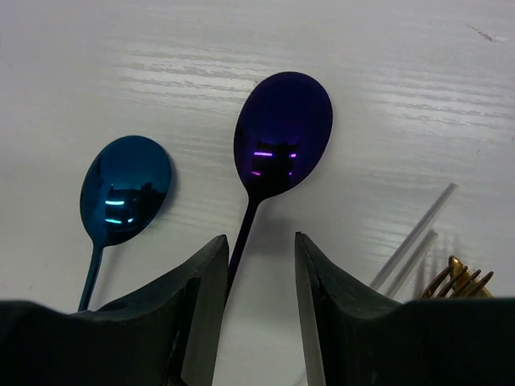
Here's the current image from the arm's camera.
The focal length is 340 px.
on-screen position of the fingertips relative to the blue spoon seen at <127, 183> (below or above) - Below.
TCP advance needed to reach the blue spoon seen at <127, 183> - 2.8 centimeters.
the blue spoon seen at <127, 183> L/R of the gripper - Left.
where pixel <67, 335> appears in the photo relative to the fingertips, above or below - Below.
